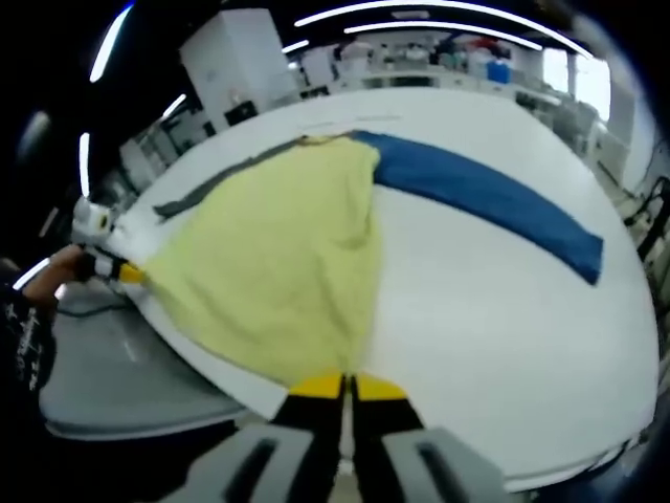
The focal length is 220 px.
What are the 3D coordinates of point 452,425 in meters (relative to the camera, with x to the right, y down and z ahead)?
(0.066, 0.093, 0.096)

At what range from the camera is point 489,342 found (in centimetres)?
11.9

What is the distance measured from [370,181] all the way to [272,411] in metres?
0.236

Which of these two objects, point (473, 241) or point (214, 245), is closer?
point (473, 241)

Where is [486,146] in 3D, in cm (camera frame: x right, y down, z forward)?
(24.1, -21.0, 26.9)

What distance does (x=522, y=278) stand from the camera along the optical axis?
0.136m

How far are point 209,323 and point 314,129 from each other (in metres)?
0.507

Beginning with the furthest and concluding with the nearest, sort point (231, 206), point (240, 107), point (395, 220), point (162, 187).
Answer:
point (240, 107)
point (162, 187)
point (231, 206)
point (395, 220)

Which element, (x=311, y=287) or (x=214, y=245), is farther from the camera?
(x=214, y=245)

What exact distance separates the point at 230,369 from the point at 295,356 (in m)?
0.070

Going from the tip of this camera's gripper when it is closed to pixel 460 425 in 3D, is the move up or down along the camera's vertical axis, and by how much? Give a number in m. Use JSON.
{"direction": "down", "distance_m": 0.038}

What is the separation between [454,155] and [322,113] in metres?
0.532

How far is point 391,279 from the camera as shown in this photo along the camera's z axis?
0.168 m

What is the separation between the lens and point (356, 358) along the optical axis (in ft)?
0.406

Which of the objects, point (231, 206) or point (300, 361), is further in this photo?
point (231, 206)

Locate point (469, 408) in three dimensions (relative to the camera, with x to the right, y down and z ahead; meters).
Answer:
(0.077, 0.084, 0.099)

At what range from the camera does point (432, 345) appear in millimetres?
131

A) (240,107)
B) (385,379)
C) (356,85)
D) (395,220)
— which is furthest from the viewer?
(240,107)

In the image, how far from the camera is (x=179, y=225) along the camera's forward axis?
0.351m

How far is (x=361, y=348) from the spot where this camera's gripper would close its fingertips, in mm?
13

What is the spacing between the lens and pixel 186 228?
12.54 inches

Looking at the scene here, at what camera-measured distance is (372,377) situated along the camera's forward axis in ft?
0.341

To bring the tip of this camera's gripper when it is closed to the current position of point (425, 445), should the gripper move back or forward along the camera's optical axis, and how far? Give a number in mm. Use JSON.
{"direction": "back", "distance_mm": 79}

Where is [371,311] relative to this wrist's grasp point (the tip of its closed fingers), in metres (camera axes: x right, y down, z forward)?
(0.008, -0.027, 0.025)

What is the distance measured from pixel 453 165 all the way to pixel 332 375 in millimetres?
282

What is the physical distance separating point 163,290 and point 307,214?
22.4 cm

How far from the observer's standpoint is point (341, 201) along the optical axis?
235mm
